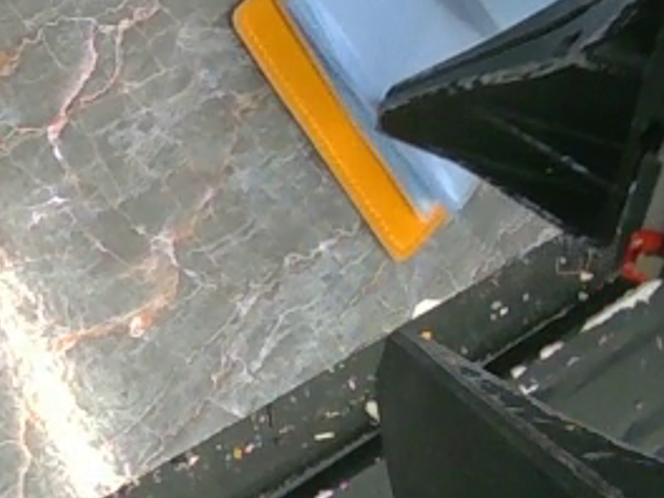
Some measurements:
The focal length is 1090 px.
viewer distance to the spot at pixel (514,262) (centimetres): 42.7
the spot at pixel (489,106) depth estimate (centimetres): 33.4
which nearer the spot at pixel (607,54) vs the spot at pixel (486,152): spot at pixel (607,54)
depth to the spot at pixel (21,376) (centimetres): 31.5
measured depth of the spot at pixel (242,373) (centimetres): 35.6
